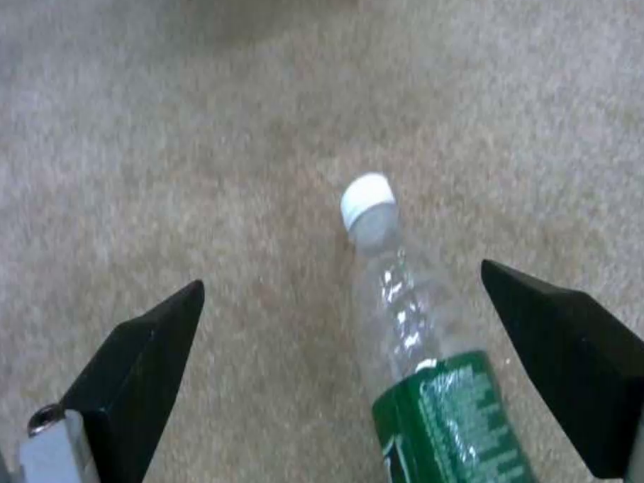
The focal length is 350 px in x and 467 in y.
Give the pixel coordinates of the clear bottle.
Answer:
[416,330]

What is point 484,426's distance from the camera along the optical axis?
0.444ft

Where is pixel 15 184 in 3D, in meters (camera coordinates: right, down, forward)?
(-0.215, -0.030, 0.239)

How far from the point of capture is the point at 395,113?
0.272 metres

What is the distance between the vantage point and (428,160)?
0.256 m

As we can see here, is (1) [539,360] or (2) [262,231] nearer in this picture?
(1) [539,360]

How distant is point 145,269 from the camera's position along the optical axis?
0.218m

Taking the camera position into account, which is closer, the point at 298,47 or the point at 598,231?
the point at 598,231

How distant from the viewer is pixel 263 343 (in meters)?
0.203

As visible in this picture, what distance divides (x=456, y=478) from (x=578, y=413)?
56 millimetres

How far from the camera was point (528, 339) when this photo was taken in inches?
4.09

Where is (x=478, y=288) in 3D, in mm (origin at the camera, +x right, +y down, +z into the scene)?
(97, 22, 219)

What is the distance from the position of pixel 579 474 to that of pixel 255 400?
17.1cm

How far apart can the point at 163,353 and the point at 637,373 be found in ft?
0.364

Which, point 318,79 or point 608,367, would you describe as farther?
point 318,79

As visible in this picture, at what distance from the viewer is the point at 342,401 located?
0.630ft

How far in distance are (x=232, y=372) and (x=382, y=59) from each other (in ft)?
0.727

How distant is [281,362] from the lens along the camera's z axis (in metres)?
0.199
